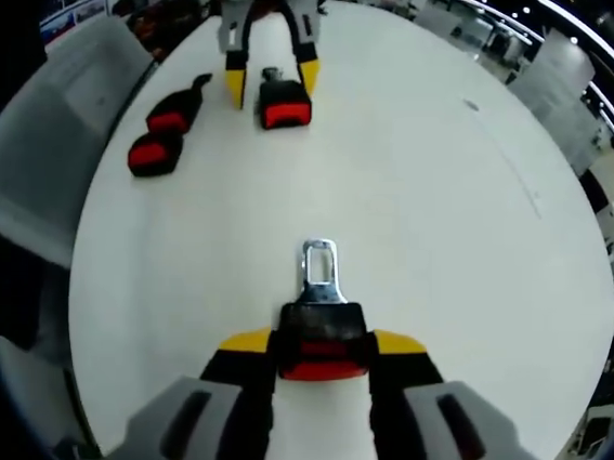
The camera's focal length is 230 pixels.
Q1. Tell me: point (465,215) or point (355,38), which is nearer the camera?
A. point (465,215)
B. point (355,38)
A1. A

Q2. Tell me: point (229,236) or point (158,87), which is nearer the camera?
A. point (158,87)
B. point (229,236)
A2. B

Q3. Tell me: point (443,170) or point (305,221), which is nearer the camera?
A. point (443,170)
B. point (305,221)
A3. B

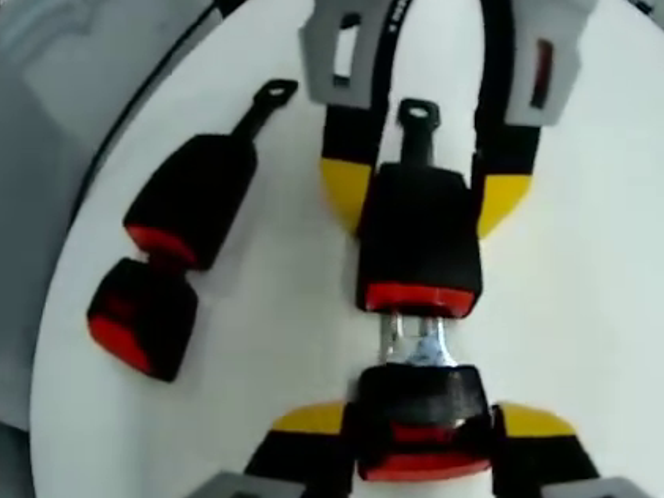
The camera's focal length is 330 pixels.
Q4. Tell me: point (478,148) or point (369,464), which is nearer the camera?
A. point (478,148)
B. point (369,464)
A4. B

Q5. Tell me: point (249,106) or point (459,152), which is nearer the camera?
A. point (249,106)
B. point (459,152)
A5. B

Q6. Tell me: point (529,101) or point (656,358), which is nearer the camera?
A. point (529,101)
B. point (656,358)
A6. A

